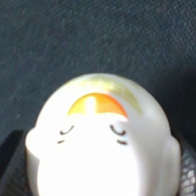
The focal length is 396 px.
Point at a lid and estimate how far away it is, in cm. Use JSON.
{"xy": [102, 150], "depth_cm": 9.1}
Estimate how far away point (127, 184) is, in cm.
8.9
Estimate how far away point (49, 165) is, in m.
0.094
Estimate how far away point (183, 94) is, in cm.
20.0
